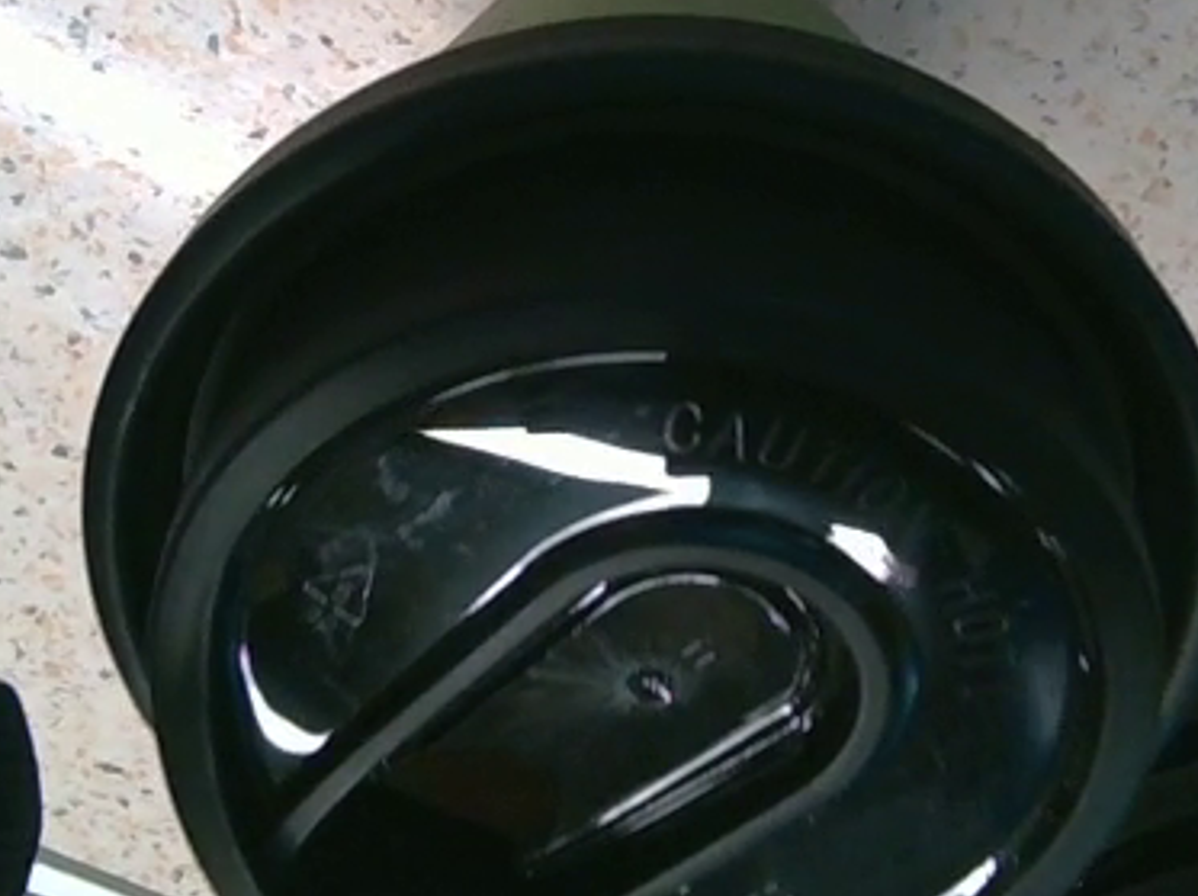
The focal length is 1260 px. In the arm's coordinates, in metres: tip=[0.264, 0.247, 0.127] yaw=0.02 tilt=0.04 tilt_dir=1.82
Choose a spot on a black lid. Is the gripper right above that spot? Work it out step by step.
Black lid: pixel (650, 547)
Where the gripper would land: (640, 733)
Error right in the image ≈ 0.000 m
Error up in the image ≈ 0.020 m
Image right, in the arm's axes = (cos(yaw), sin(yaw)) = (cos(0.02), sin(0.02)) = (1.000, 0.020)
Image up, in the arm's axes = (-sin(yaw), cos(yaw)) = (-0.020, 1.000)
Move = error right × image right + error up × image up = 0.000 × (1.000, 0.020) + 0.020 × (-0.020, 1.000) = (0.000, 0.020) m
Target = tip + move = (0.264, 0.247) + (0.000, 0.020) = (0.264, 0.267) m
Length of the move = √(0.000² + 0.020²) = 0.02000 m
Lined up (within 0.02 m)? 0.02000 ≥ 0.02, so no
